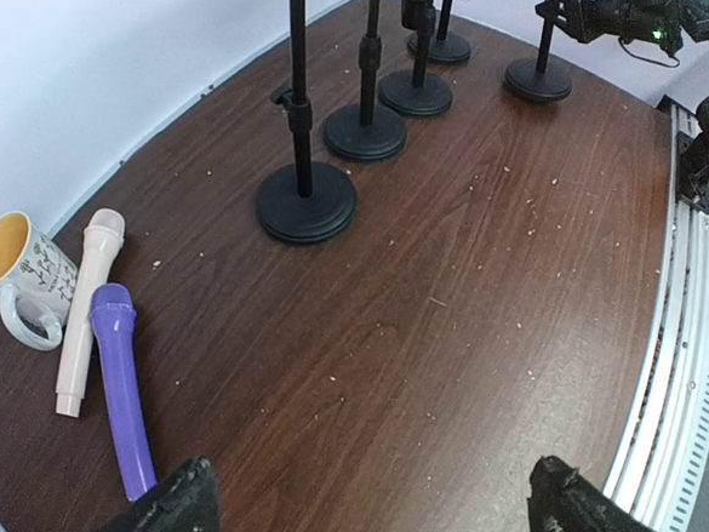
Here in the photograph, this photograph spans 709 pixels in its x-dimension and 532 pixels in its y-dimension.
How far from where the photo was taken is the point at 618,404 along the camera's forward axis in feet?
1.13

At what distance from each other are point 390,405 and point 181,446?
7.87 inches

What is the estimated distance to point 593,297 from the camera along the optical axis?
1.337 ft

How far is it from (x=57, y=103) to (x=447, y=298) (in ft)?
1.73

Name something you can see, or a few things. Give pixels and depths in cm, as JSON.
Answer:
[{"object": "purple microphone", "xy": [124, 388], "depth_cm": 32.5}, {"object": "cream microphone", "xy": [84, 309], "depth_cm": 36.1}, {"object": "mug", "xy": [27, 267], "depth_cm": 30.3}, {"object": "table", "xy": [457, 333], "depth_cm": 38.8}]

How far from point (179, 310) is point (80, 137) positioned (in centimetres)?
29.5

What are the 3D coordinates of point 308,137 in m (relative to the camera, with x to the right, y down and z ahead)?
(-0.044, -0.122, 0.374)

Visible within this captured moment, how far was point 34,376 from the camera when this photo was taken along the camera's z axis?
1.165 ft

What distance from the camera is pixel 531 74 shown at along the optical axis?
590 millimetres

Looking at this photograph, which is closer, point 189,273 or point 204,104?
point 189,273

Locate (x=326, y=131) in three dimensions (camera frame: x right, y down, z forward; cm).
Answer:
(-3.7, -17.4, 50.8)

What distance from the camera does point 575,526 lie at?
6.5cm

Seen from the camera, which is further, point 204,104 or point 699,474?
point 204,104

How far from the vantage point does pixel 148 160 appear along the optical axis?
0.51m

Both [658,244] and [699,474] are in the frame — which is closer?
[699,474]

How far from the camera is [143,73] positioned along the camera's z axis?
0.49m

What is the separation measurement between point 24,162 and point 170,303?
27.9 centimetres

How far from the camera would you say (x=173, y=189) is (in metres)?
0.48
